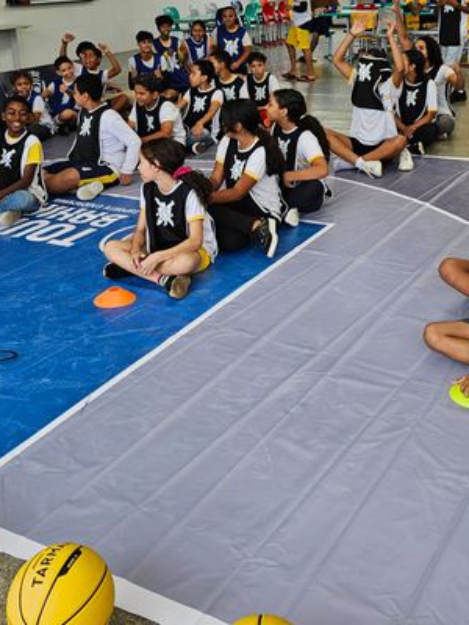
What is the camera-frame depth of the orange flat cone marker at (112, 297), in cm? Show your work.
Edge pixels: (93, 298), (136, 298)
Physical span across the view: about 25.7 cm
Span in the image = 136 - 93 = 43 px
Focal length: about 790 px
Depth = focal length * physical span / span in the image = 790 * 25.7 / 43 = 472.2 cm
